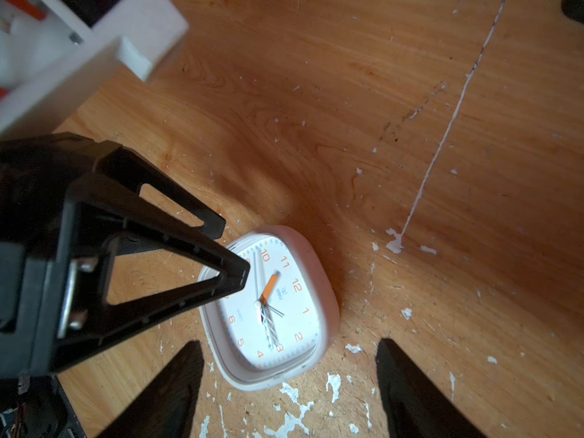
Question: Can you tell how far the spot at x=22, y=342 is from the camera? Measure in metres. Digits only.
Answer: 0.080

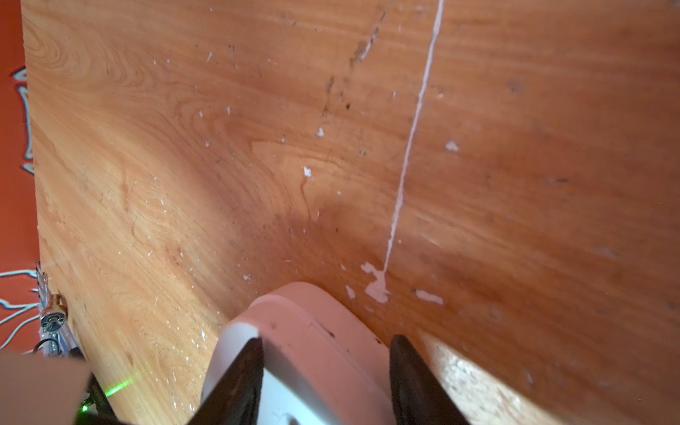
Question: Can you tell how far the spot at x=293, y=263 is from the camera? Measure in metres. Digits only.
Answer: 0.140

